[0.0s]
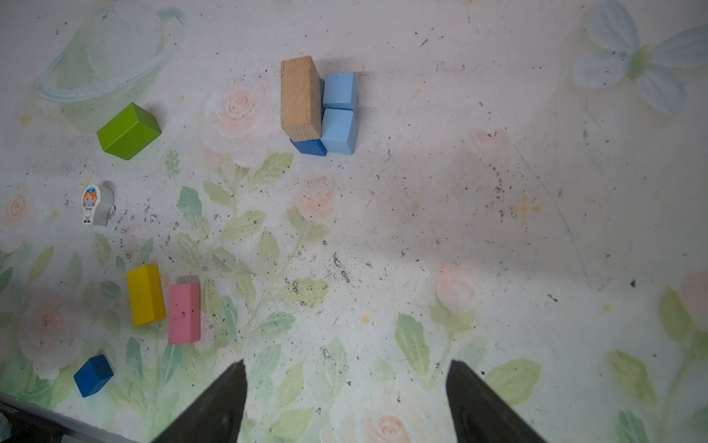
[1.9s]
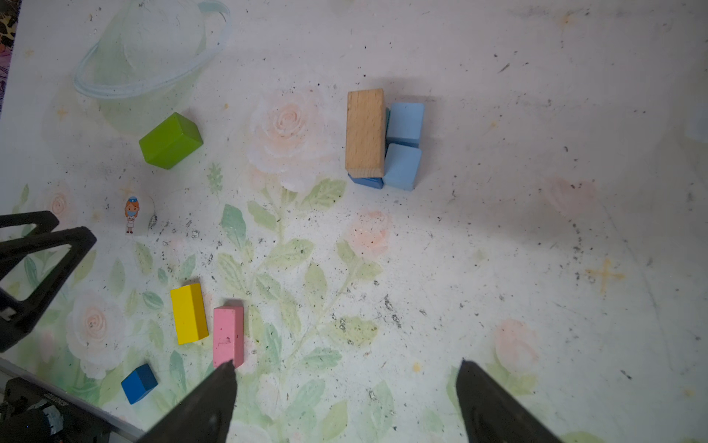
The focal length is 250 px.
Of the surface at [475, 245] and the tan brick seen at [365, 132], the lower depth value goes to the tan brick seen at [365, 132].
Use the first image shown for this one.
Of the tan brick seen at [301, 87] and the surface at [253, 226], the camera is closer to the tan brick seen at [301, 87].
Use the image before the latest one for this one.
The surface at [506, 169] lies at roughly 0.231 m from the camera.
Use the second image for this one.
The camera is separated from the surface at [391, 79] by 0.255 m.
